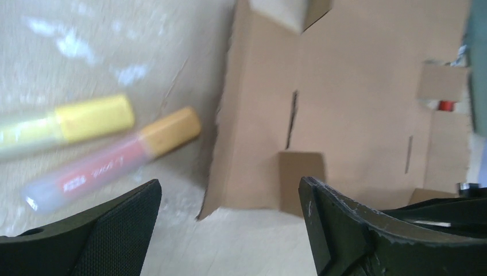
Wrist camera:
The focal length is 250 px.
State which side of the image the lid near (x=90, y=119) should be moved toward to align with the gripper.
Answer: right
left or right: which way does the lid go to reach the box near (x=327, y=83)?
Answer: right
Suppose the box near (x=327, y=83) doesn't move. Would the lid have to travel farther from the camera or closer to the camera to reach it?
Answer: farther
